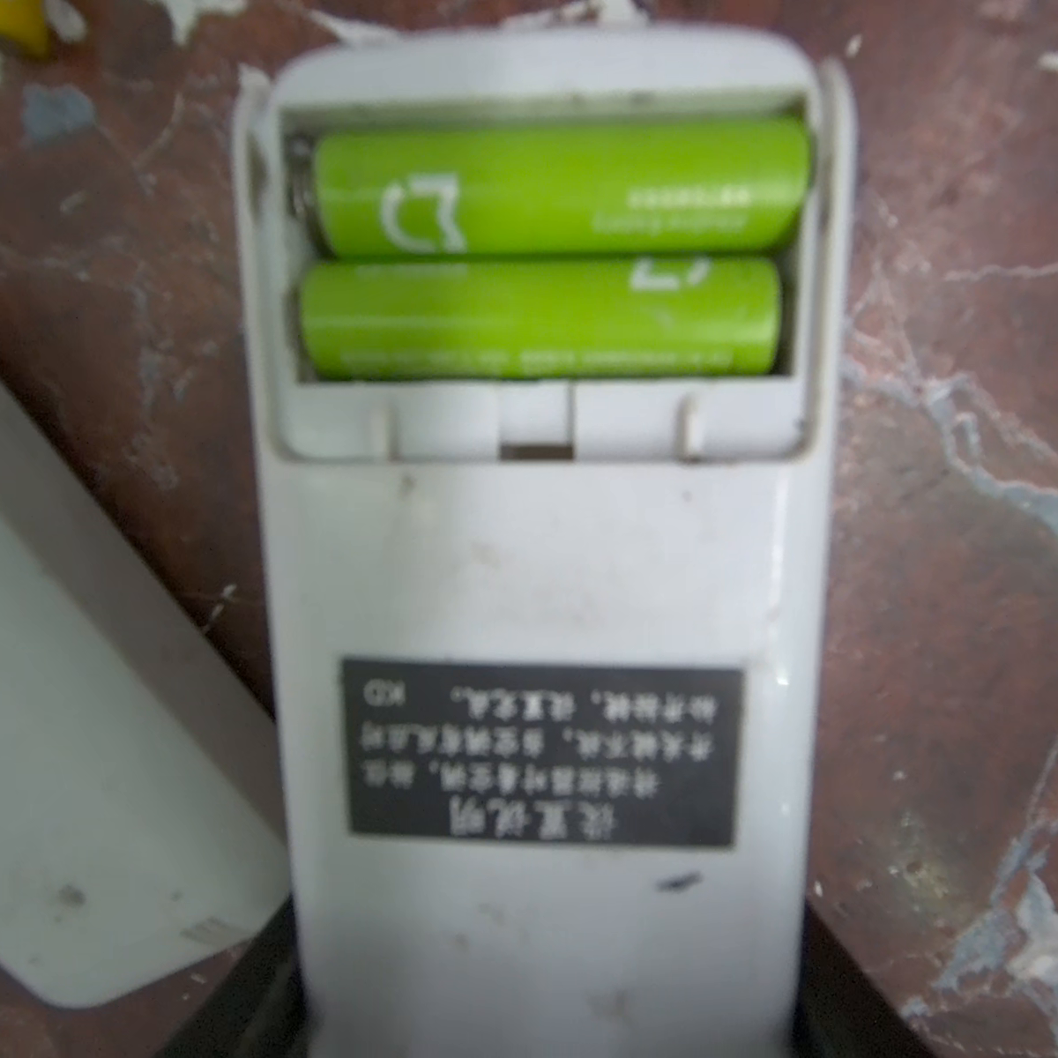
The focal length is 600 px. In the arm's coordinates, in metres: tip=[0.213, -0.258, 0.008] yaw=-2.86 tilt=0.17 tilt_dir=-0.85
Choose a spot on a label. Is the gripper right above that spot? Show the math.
Label: at (548, 755)
Where the gripper would land: (546, 851)
Error right in the picture ≈ 0.002 m
Error up in the picture ≈ 0.041 m
Picture right, in the arm's axes = (cos(yaw), sin(yaw)) = (cos(-2.86), sin(-2.86)) = (-0.961, -0.278)
Picture up, in the arm's axes = (-sin(yaw), cos(yaw)) = (0.278, -0.961)
Move = error right × picture right + error up × picture up = 0.002 × (-0.961, -0.278) + 0.041 × (0.278, -0.961) = (0.009, -0.040) m
New position = tip + move = (0.213, -0.258) + (0.009, -0.040) = (0.222, -0.298) m
Distance to move = √(0.009² + (-0.040)²) = 0.041 m
Lined up (within 0.02 m)? 0.041 ≥ 0.02, so no
